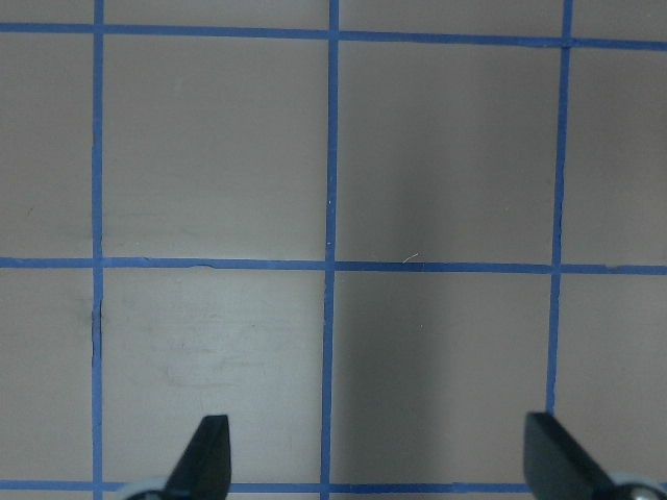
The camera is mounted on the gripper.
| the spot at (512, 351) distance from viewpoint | 51.7 centimeters |
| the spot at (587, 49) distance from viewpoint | 50.7 centimeters |
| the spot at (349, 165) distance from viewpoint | 50.5 centimeters |
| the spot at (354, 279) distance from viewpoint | 50.9 centimeters |
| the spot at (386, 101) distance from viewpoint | 50.3 centimeters |
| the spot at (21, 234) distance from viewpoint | 49.8 centimeters |
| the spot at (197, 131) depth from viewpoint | 49.9 centimeters |
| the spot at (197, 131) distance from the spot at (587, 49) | 41.8 centimeters |
